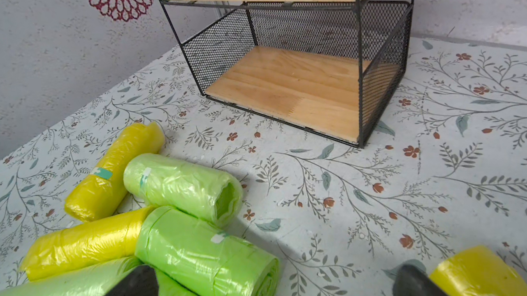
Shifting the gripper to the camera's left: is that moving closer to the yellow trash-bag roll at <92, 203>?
yes
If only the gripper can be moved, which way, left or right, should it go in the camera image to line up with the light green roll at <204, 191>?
left
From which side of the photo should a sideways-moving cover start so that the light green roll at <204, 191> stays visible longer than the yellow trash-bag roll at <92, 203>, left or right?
left
